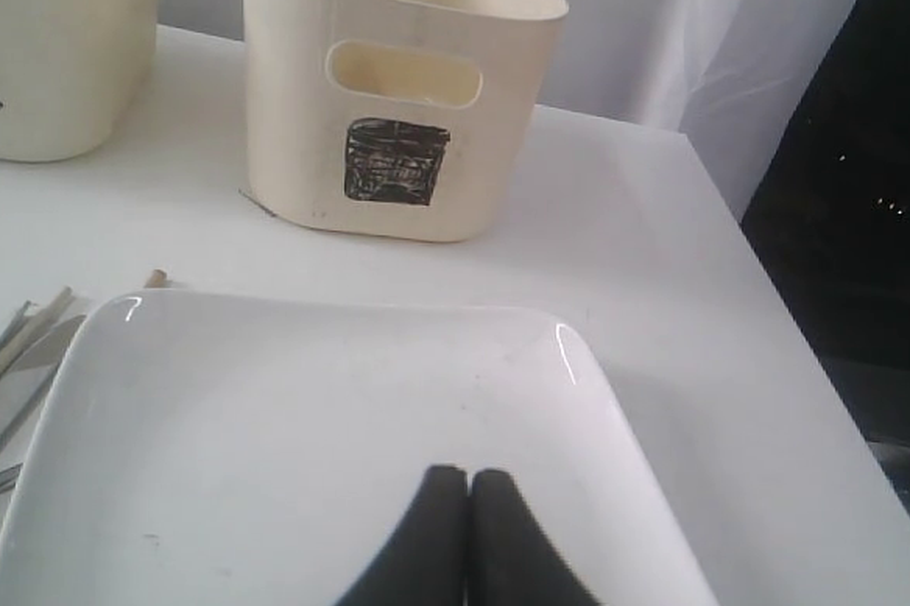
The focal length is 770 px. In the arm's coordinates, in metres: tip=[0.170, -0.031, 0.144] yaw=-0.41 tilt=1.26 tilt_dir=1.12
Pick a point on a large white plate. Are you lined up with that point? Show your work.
Large white plate: pixel (285, 427)
Going straight down, the gripper lands: below the image
Offset right in the image: about -0.056 m
Offset up in the image: about 0.166 m
Image right, in the arm's axes = (cos(yaw), sin(yaw)) = (cos(-0.41), sin(-0.41)) = (0.917, -0.399)
Image up, in the arm's axes = (-sin(yaw), cos(yaw)) = (0.399, 0.917)
Move = offset right * image right + offset up * image up = -0.056 * (0.917, -0.399) + 0.166 * (0.399, 0.917) = (0.015, 0.175) m
Target = tip + move = (0.170, -0.031) + (0.015, 0.175) = (0.185, 0.144) m
Length of the move = sqrt(0.015^2 + 0.175^2) = 0.176 m
Lined up (within 0.02 m)? 0.176 >= 0.02, so no
